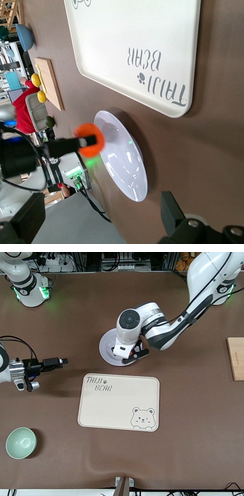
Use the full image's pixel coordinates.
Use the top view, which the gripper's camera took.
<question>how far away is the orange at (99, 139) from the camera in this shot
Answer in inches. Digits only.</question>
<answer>17.6</answer>
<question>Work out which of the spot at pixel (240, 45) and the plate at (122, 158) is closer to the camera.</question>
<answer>spot at pixel (240, 45)</answer>
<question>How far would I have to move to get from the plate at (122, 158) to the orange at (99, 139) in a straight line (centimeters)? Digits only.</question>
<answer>8.5</answer>
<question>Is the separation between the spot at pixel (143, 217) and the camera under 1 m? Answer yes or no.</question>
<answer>Yes.</answer>
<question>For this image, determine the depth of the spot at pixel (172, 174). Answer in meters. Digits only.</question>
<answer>0.346</answer>
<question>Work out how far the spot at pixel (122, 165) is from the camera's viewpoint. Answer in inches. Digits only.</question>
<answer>19.6</answer>
